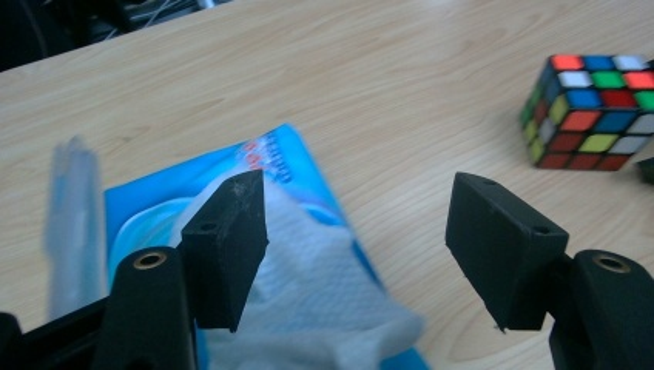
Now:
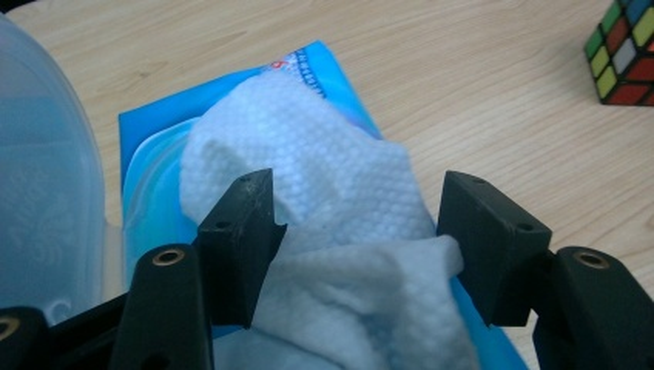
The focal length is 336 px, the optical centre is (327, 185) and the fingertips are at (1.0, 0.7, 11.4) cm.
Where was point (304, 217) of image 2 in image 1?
[272, 294]
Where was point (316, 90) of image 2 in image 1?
[283, 171]
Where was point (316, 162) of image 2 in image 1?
[281, 248]
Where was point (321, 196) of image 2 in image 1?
[287, 277]
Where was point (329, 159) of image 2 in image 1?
[292, 245]
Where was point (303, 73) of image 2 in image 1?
[272, 154]
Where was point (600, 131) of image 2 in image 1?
[535, 192]
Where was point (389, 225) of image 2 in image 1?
[343, 295]
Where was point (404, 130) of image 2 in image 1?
[365, 194]
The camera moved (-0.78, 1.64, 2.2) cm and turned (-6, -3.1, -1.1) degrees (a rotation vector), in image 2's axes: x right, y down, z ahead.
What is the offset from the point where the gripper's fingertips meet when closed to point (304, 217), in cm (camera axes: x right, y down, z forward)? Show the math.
Match in image 1: (272, 294)
Lens distortion: small
Without the rotation = (272, 294) rotated by (6, 3.1, 1.1) degrees = (290, 255)
Disparity in y = 255 - 217 = 38 px
Pixels from centre = 255 - 185 = 70 px
Depth = (focal length * move down - pixels from centre * move ahead) / disparity = (336 * 1.64 - 70 * 2.2) / 38 = (551.04 - 154) / 38 = 397.04 / 38 = 10.4 cm
Right of the camera = (x - centre x) * depth / focal length = (304 - 327) * 10.4 / 336 = -0.7 cm
Down from the camera = (y - centre y) * depth / focal length = (217 - 185) * 10.4 / 336 = 1.0 cm
Offset = (right, down, depth) - fingertips = (-0.7, 1.0, 10.4) - (1.0, 0.7, 11.4) = (-1.7, 0.3, -1.0) cm
Between the fingers? yes
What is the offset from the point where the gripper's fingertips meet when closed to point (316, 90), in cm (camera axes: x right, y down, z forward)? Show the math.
Match in image 1: (283, 171)
Lens distortion: small
Without the rotation = (283, 171) rotated by (6, 3.1, 1.1) degrees = (302, 135)
Disparity in y = 135 - 90 = 45 px
Pixels from centre = 135 - 185 = -50 px
Depth = (focal length * move down - pixels from centre * move ahead) / disparity = (336 * 1.64 - (-50) * 2.2) / 45 = (551.04 - (-110)) / 45 = 661.04 / 45 = 14.7 cm
Right of the camera = (x - centre x) * depth / focal length = (316 - 327) * 14.7 / 336 = -0.5 cm
Down from the camera = (y - centre y) * depth / focal length = (90 - 185) * 14.7 / 336 = -4.2 cm
Offset = (right, down, depth) - fingertips = (-0.5, -4.2, 14.7) - (1.0, 0.7, 11.4) = (-1.5, -4.9, 3.3) cm
Between the fingers? no
